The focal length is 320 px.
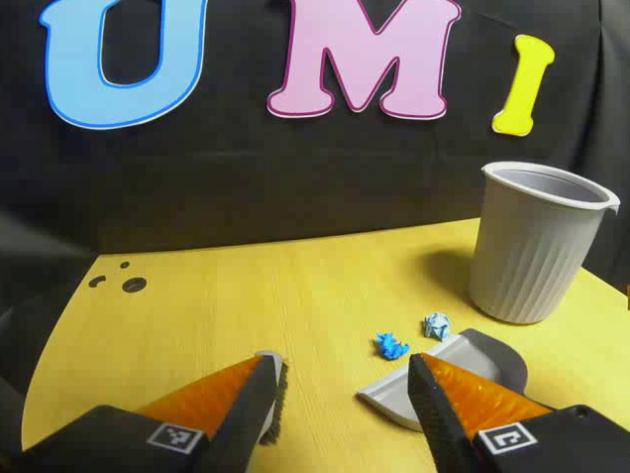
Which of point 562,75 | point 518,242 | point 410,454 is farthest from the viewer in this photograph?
point 562,75

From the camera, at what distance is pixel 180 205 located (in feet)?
2.00

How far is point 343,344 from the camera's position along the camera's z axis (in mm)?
458

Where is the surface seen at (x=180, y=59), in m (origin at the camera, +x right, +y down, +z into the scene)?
(-0.227, -0.314, 0.408)

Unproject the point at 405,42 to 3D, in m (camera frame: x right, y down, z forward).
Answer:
(0.162, -0.419, 0.488)

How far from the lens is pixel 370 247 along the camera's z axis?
737 mm

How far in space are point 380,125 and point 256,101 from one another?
10.05 inches

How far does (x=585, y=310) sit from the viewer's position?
0.45m

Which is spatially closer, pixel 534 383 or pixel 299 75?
pixel 534 383

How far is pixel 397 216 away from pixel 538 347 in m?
0.49

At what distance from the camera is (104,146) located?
0.47m

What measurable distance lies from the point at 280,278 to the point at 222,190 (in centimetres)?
22.5

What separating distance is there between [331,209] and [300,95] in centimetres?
29.4

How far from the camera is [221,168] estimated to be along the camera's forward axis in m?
0.58

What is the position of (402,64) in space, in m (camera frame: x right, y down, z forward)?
(0.162, -0.376, 0.522)

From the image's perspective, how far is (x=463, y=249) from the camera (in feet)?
2.36

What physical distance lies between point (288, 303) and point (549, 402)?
45.8 centimetres

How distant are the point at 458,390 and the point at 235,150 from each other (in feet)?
1.84

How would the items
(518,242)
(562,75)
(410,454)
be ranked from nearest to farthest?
(410,454), (518,242), (562,75)

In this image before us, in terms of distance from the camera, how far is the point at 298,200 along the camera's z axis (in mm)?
675

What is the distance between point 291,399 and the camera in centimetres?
36.1

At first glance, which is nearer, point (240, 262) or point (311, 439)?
point (311, 439)
